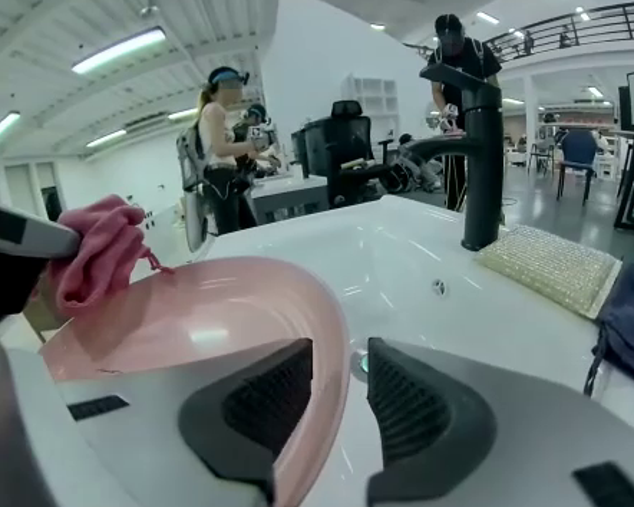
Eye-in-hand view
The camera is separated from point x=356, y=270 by 13.0 inches.
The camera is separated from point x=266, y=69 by 91.3 inches.
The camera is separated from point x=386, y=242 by 12.3 inches.
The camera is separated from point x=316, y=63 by 101.3 inches.
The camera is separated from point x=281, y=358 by 3.5 inches.
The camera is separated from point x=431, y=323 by 8.7 inches.
